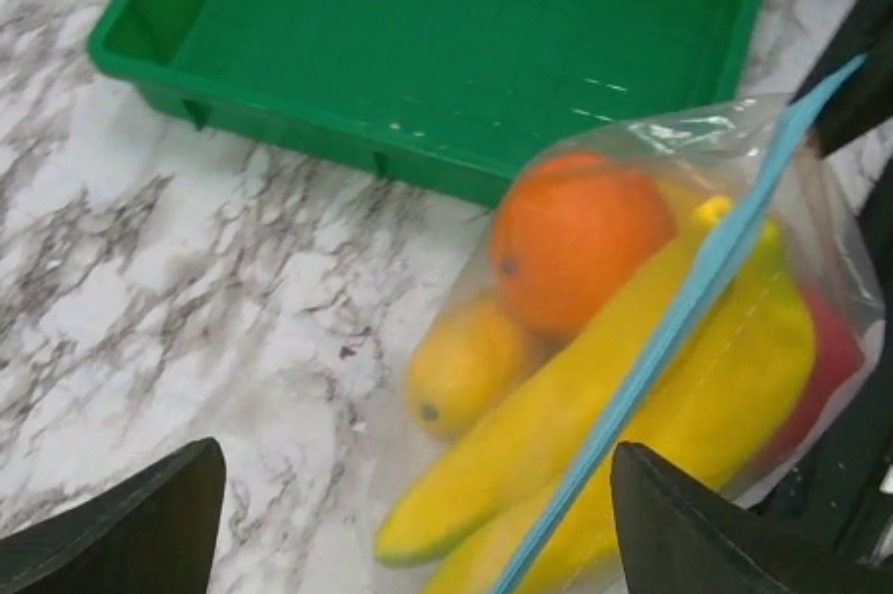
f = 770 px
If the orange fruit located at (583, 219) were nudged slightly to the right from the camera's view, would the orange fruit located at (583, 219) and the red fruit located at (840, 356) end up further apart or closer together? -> Closer together
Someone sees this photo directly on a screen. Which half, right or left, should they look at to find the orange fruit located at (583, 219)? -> Right
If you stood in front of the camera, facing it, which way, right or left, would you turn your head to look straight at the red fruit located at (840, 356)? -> Left
